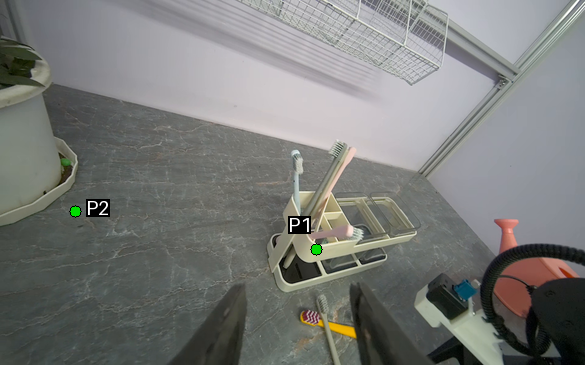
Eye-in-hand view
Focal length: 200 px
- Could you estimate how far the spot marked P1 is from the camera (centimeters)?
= 23.5
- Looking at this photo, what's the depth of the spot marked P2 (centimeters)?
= 26.4
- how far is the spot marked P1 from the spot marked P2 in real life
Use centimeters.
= 31.1
